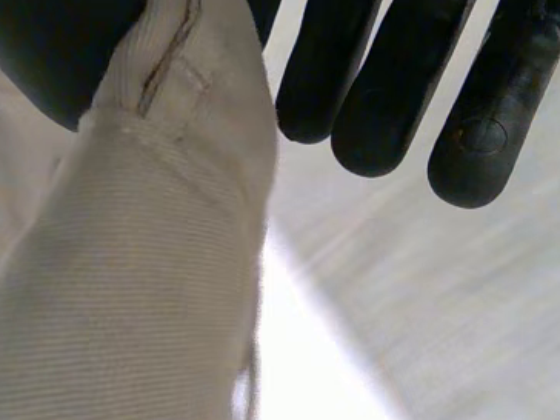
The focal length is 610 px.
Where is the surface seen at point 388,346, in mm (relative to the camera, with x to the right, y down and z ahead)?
(108, 137, 611)

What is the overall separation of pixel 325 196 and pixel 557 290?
0.816 feet

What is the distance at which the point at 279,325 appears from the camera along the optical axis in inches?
26.37

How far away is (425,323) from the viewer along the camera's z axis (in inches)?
23.44

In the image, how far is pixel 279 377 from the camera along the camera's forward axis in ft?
1.945

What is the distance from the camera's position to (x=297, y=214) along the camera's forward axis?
2.224 feet

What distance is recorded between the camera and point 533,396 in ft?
1.774

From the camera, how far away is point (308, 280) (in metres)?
0.664

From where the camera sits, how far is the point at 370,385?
2.028ft

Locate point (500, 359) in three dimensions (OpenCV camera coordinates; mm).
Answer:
(202, 136, 557)

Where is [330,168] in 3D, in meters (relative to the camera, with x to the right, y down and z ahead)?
(0.054, -0.046, 0.664)

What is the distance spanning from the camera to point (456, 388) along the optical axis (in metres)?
0.575

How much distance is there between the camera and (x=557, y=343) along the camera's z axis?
53.4cm
